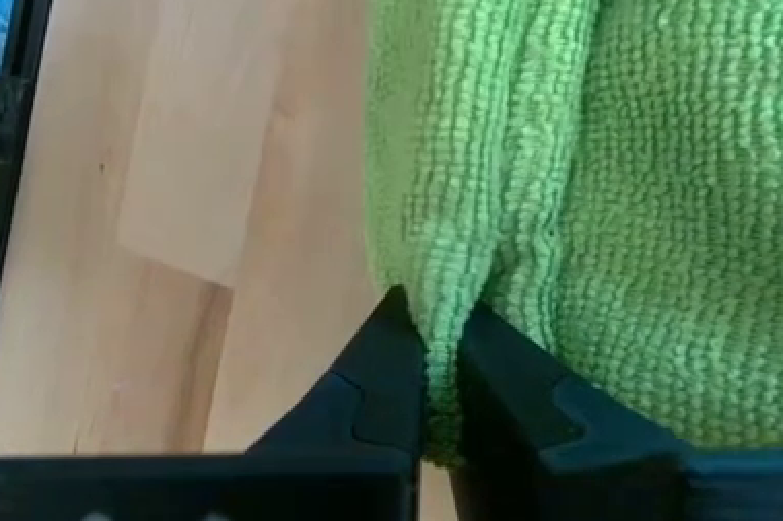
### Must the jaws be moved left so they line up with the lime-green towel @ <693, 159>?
No

